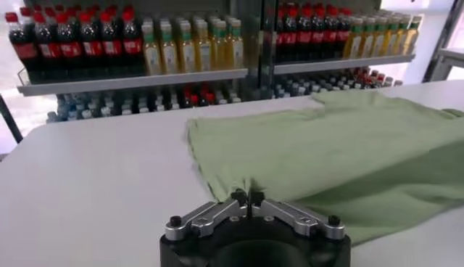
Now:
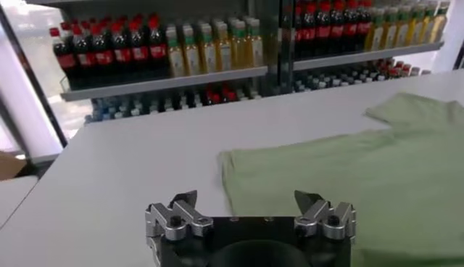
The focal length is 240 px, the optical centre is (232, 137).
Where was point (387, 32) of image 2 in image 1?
[365, 41]
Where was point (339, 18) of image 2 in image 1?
[320, 24]
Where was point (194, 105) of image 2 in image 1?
[171, 106]
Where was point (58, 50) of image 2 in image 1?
[16, 38]
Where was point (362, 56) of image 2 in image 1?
[340, 64]
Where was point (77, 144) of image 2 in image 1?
[28, 148]
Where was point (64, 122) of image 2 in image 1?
[22, 118]
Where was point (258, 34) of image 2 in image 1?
[239, 35]
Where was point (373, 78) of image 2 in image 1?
[350, 86]
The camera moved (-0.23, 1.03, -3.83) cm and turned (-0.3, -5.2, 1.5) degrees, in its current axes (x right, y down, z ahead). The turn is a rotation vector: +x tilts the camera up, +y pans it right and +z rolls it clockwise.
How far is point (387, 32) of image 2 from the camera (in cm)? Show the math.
Same point in image 1: (365, 41)
Lens distortion: small
Without the rotation = (365, 41) rotated by (0.3, 5.2, -1.5) degrees = (393, 30)
Parallax in x = 393 - 387 = 6 px, too small to triangulate
Depth ≈ 116.1 cm
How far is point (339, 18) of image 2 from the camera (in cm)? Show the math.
Same point in image 1: (320, 24)
Lens distortion: small
Without the rotation = (320, 24) rotated by (0.3, 5.2, -1.5) degrees = (343, 15)
Parallax in x = 343 - 339 = 4 px, too small to triangulate
Depth ≈ 109.1 cm
